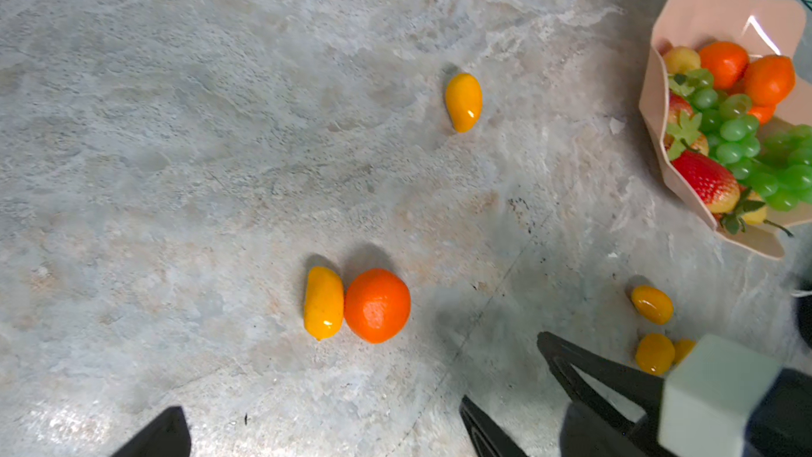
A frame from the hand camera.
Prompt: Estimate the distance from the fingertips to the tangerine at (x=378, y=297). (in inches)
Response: about 5 inches

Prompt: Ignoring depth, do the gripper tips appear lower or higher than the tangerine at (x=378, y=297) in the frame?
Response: lower

